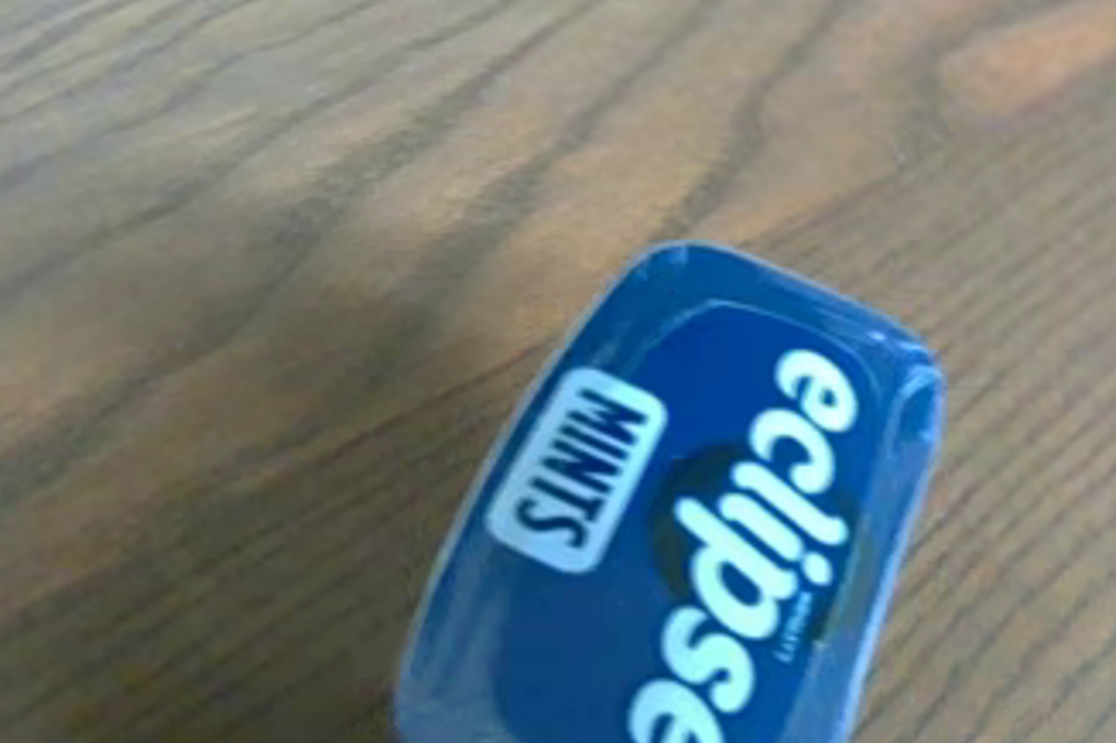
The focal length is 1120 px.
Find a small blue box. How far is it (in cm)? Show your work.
Position in the image: (658, 594)
Endpoints: (434, 586), (855, 720)
Apparent span = sqrt((855 - 434)**2 + (720 - 586)**2) = 442 px
Physical span ~ 2.2 cm
Depth = focal length * physical span / apparent span = 1120 * 2.2 / 442 = 5.6 cm
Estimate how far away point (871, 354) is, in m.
0.068
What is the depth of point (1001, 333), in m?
0.174
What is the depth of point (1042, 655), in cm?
14.7
